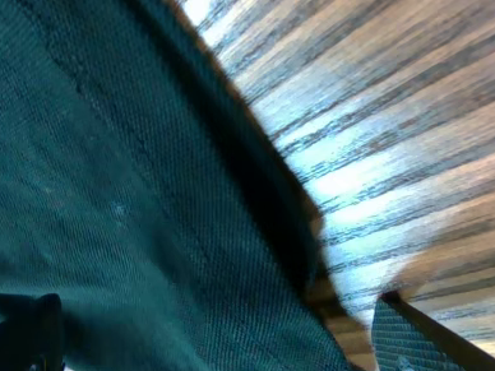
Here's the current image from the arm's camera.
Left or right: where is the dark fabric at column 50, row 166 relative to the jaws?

left

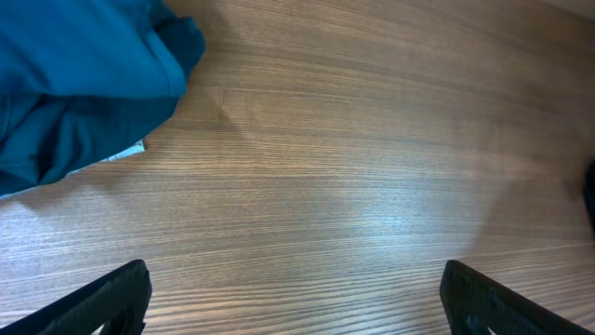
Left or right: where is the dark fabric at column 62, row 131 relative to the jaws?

left

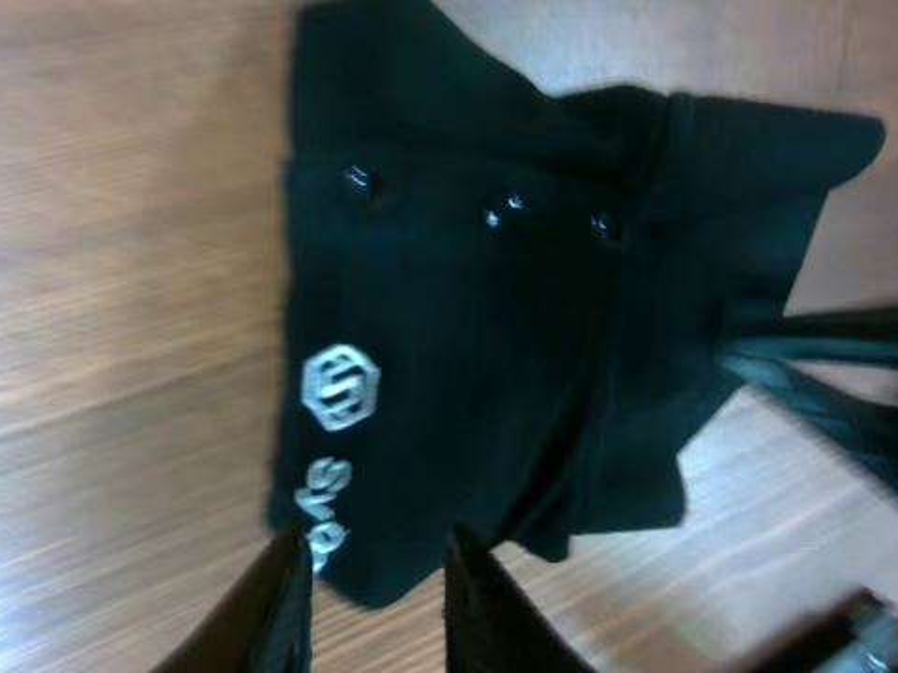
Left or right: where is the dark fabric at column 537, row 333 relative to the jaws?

right

